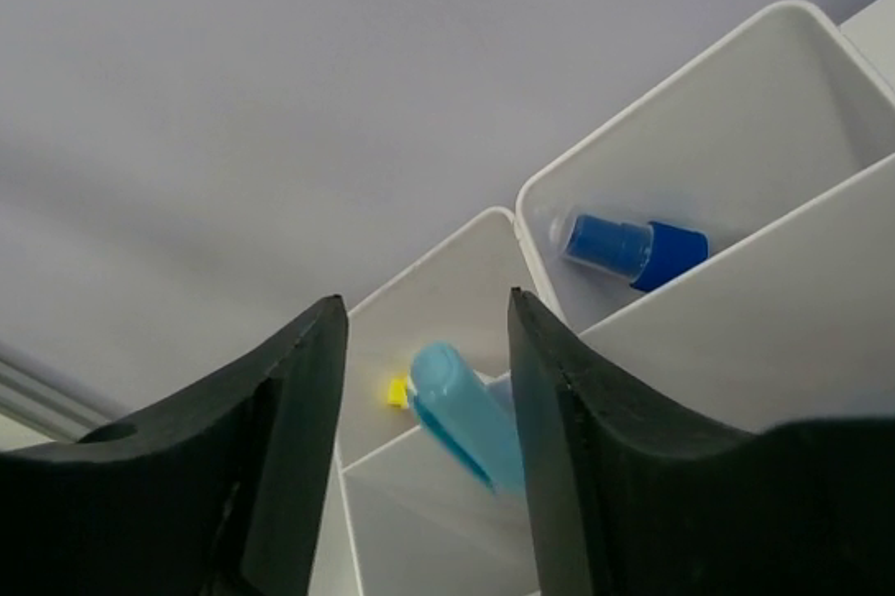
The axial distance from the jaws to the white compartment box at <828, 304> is 0.6cm.
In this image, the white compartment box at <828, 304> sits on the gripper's right.
